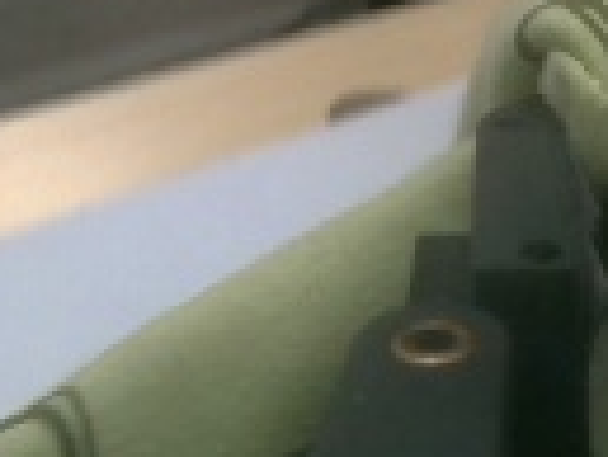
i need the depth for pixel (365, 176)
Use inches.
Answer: About 16.0 in
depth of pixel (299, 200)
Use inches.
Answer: About 15.5 in
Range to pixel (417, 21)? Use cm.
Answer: About 56.0 cm
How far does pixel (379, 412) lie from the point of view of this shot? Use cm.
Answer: About 6.4 cm
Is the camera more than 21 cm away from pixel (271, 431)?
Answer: No
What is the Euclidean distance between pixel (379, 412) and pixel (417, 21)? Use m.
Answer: About 0.515 m
